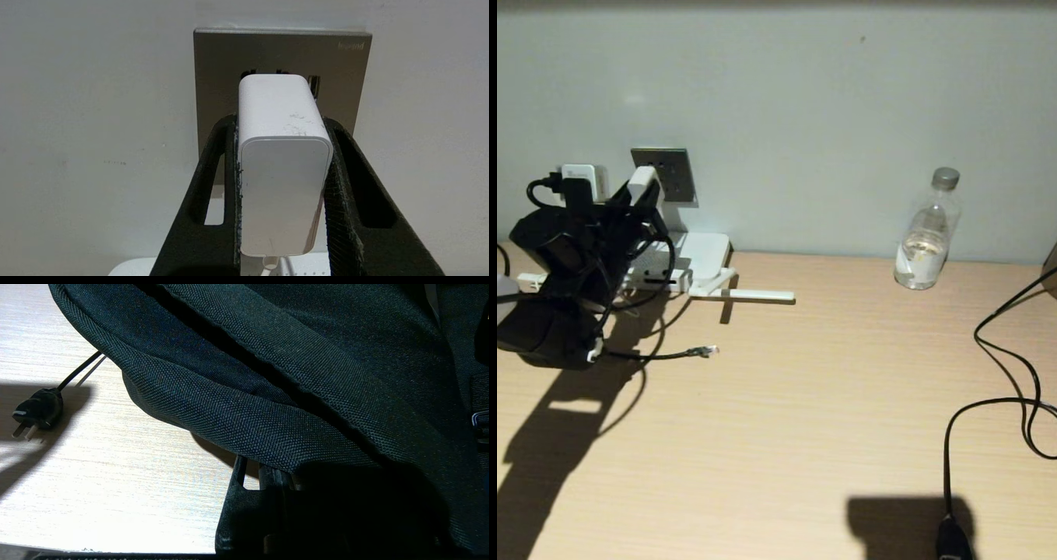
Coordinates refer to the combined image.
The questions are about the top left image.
For this image, determine the depth of the grey wall socket at (280,52).
A) 8.7 centimetres B) 16.7 centimetres C) 32.1 centimetres
Answer: B
For this image, determine the depth of the surface at (351,112).
A) 36.6 centimetres B) 18.4 centimetres C) 73.1 centimetres D) 9.2 centimetres
Answer: B
For this image, determine the depth of the surface at (127,137).
A) 78.8 centimetres B) 9.6 centimetres C) 39.1 centimetres D) 19.4 centimetres
Answer: D
For this image, determine the depth of the surface at (117,207).
A) 21.7 centimetres B) 13.6 centimetres
Answer: A
For this image, determine the depth of the surface at (82,144).
A) 11.2 centimetres B) 3.7 centimetres C) 6.4 centimetres D) 19.5 centimetres
Answer: D
For this image, determine the depth of the surface at (79,21).
A) 16.4 centimetres B) 8.6 centimetres
Answer: A
